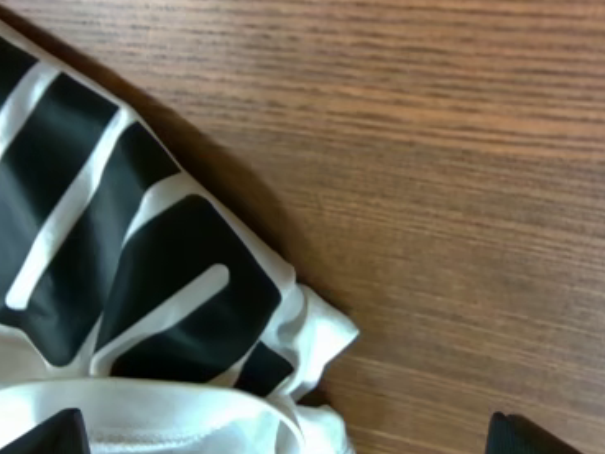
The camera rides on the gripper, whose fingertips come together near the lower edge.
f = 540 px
- How far the fingers are from the white T-shirt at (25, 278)?
- 11 centimetres
